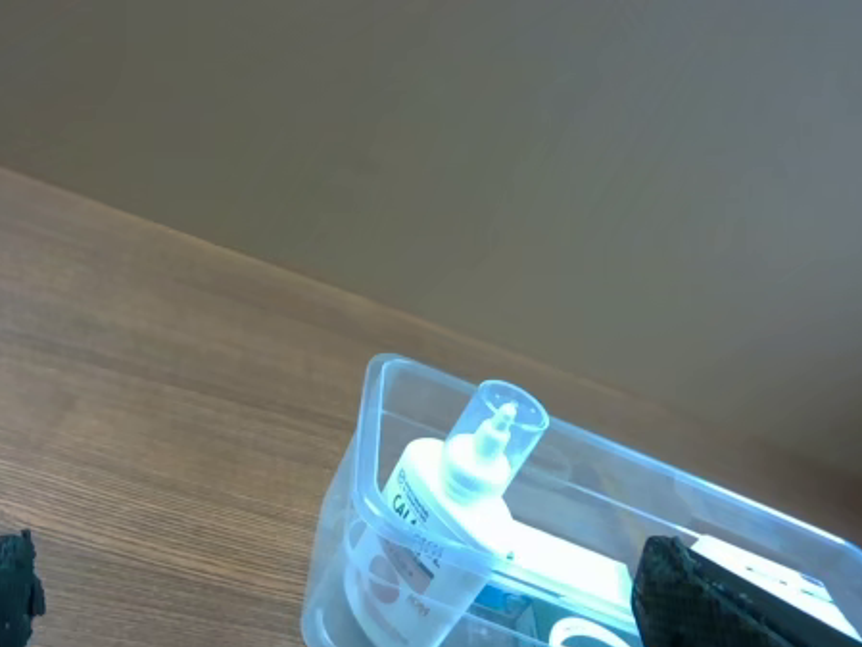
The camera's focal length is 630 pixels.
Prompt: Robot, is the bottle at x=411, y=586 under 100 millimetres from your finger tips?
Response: No

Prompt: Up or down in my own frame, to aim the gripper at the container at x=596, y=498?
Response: Down

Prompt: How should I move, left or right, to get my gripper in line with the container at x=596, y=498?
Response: Right

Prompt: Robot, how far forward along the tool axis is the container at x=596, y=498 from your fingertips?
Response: 0.218 metres

